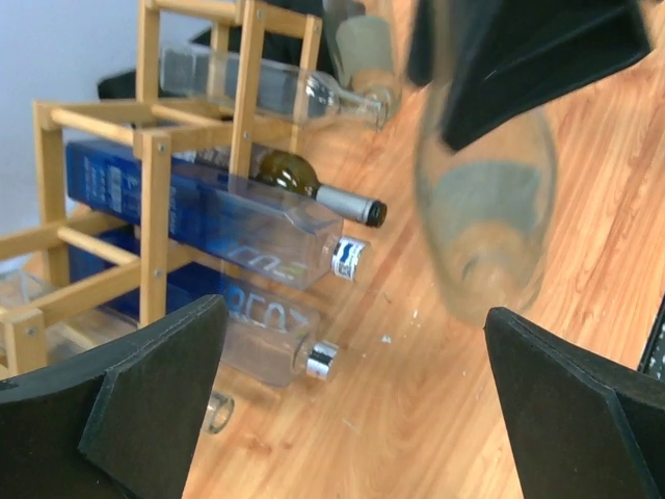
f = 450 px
The sideways direction that takes the gripper away from the silver cap located at (324, 350) is right.
In image terms, the vertical direction the wine rack located at (200, 134) must move to reach the silver cap located at (324, 350) is down.
Looking at the wine rack located at (200, 134), you'd find the gripper off to the right in this shot.
